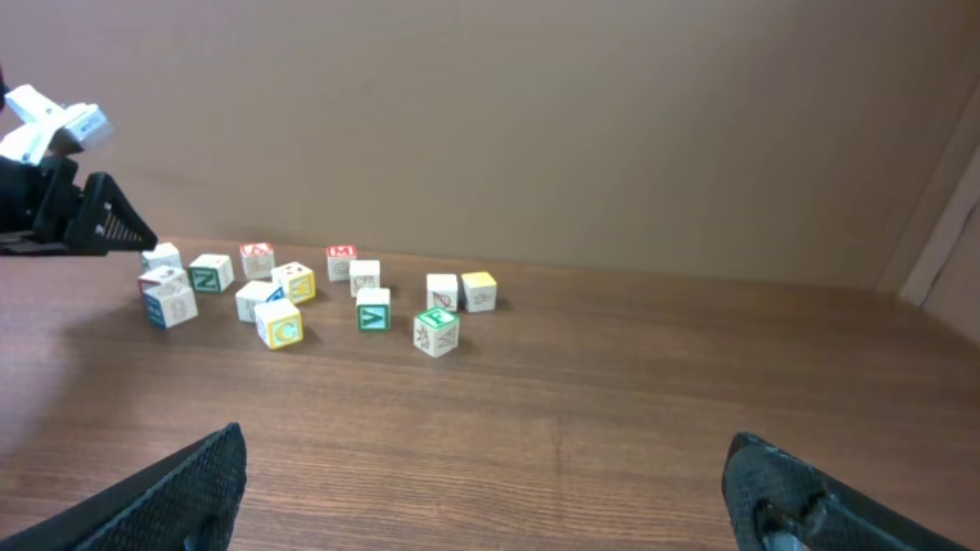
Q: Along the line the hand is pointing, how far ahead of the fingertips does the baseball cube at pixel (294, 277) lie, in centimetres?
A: 37.4 cm
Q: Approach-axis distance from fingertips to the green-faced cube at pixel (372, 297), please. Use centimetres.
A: 34.6 cm
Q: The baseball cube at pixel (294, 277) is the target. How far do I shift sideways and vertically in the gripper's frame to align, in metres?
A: left 0.192 m, then down 0.136 m
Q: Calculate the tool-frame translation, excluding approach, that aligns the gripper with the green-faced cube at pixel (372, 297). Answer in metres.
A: left 0.108 m, then down 0.144 m
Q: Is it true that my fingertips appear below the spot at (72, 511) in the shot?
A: no
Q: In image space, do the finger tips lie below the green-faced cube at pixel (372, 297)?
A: yes
